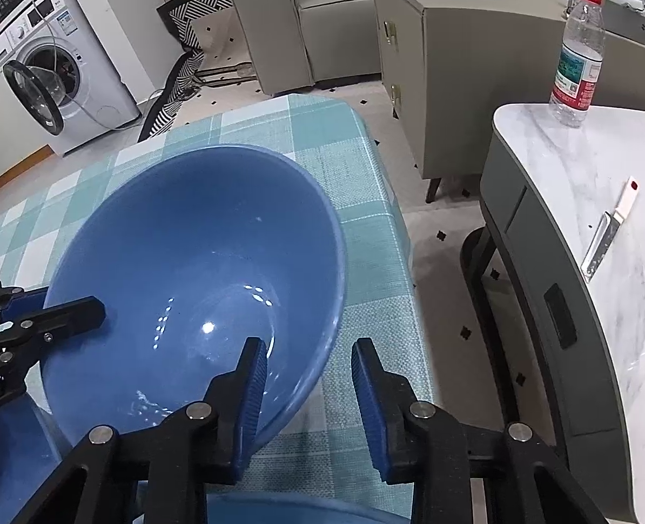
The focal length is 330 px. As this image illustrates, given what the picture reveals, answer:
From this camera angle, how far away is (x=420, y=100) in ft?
1.760

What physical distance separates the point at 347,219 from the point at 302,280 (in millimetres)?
90

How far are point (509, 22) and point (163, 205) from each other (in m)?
0.533

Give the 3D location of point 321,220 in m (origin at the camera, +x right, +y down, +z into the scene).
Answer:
(0.000, -0.018, 0.140)

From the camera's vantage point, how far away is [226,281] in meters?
0.196

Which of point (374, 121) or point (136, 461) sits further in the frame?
point (374, 121)

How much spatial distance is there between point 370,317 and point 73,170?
170.8cm

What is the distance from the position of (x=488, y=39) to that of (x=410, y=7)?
133mm

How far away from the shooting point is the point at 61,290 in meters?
0.146

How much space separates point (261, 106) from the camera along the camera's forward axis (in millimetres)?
333

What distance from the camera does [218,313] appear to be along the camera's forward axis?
0.629ft

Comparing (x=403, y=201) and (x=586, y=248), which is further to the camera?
(x=403, y=201)

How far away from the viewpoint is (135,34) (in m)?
1.018

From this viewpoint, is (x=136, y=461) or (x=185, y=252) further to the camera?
(x=185, y=252)

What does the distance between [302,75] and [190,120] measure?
491 mm

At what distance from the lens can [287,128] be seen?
0.992 ft

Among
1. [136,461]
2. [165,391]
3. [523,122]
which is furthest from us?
[523,122]

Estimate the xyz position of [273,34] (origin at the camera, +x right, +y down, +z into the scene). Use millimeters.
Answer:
(-151, -741, 883)

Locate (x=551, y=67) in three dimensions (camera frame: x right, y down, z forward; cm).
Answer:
(40.1, -33.5, 39.4)

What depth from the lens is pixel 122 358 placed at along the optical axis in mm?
161

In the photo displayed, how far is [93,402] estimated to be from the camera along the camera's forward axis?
0.127 metres

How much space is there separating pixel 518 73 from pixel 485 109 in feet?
0.320

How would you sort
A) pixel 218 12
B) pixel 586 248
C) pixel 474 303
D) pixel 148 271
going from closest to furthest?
1. pixel 148 271
2. pixel 586 248
3. pixel 474 303
4. pixel 218 12
